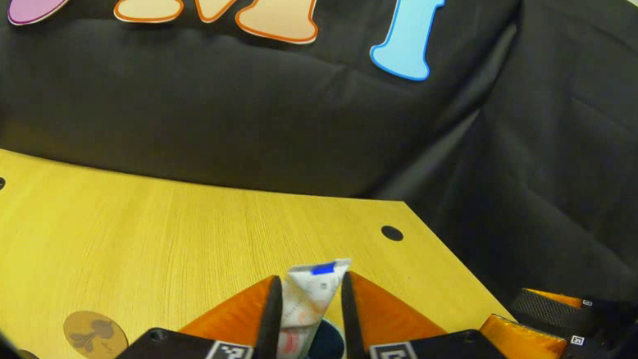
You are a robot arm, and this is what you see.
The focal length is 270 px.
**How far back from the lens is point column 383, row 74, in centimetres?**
About 47.5 cm

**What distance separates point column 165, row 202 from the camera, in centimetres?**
About 40.1 cm

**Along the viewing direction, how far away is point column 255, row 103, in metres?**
About 0.424 m

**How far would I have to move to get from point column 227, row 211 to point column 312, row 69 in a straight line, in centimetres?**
About 32.1 cm

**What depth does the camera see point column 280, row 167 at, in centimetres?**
About 52.2 cm

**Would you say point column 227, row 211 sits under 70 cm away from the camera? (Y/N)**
Y

